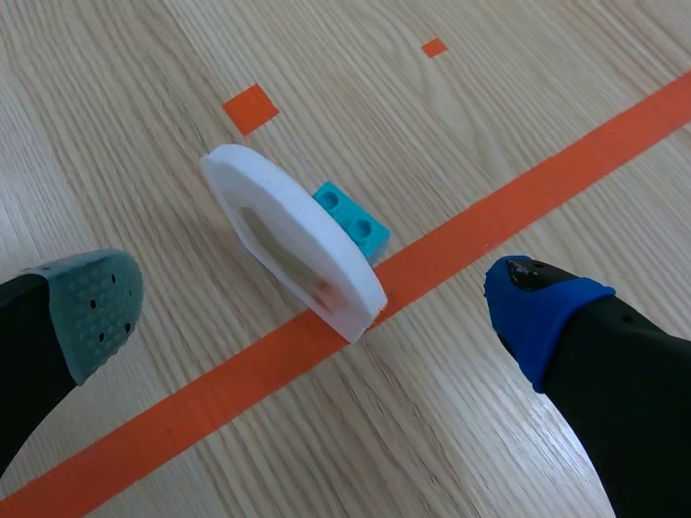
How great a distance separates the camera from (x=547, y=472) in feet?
0.480

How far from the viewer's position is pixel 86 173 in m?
0.181

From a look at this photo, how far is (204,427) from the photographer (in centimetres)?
15.1

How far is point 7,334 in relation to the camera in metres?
0.072

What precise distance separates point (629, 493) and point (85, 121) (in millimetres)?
229

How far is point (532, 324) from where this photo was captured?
93 mm

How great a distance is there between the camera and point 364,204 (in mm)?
175

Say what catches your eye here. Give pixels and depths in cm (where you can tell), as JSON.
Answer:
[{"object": "white disc", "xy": [293, 243]}, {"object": "teal brick", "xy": [351, 216], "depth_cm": 14.9}]

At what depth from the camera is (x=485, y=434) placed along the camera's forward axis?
150mm

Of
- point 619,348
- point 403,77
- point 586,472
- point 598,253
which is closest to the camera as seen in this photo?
point 619,348

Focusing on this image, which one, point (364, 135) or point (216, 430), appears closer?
point (216, 430)

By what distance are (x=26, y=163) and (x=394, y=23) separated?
180mm

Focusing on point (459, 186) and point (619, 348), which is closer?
point (619, 348)

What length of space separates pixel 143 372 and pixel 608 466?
149mm

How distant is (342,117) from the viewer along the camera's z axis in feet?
0.615

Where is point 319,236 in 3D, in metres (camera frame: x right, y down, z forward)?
(-0.007, -0.004, 0.093)

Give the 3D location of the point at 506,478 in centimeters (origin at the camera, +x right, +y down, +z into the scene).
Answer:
(5.4, 7.7, 14.6)

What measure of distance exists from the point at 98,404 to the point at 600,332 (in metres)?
0.164
